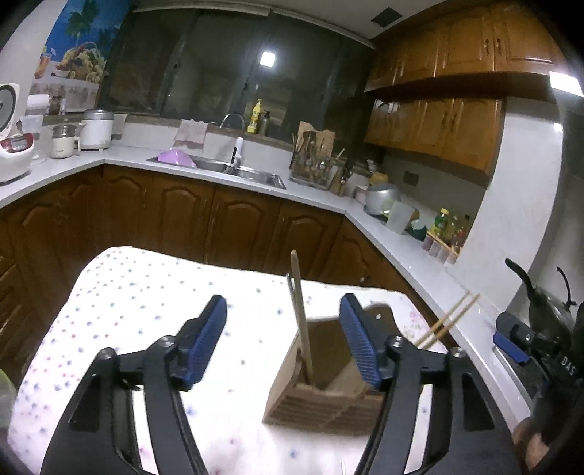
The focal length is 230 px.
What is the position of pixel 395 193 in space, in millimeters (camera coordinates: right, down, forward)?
(673, -274, 1191)

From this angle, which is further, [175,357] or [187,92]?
[187,92]

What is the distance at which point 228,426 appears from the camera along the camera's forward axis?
19.4 cm

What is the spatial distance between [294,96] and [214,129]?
686 mm

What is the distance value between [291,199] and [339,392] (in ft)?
3.425

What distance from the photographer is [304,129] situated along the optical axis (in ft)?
4.738

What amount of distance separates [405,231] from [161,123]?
1.831 meters

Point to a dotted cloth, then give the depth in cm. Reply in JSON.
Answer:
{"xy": [138, 314], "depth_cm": 29.7}

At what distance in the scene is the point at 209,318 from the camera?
90 millimetres

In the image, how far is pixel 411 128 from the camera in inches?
42.26

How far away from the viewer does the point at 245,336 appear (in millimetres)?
339

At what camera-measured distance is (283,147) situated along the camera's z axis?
5.022ft

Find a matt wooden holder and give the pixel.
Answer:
(321, 387)

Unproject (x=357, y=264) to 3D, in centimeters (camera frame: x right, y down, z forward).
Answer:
(35.1, 11.4, 99.2)

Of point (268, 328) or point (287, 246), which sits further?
point (287, 246)

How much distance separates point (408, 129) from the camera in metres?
1.098

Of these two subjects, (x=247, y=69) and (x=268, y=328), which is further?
(x=247, y=69)

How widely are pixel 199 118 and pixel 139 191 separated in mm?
849

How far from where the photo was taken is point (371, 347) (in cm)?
7.2

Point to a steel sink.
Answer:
(238,171)
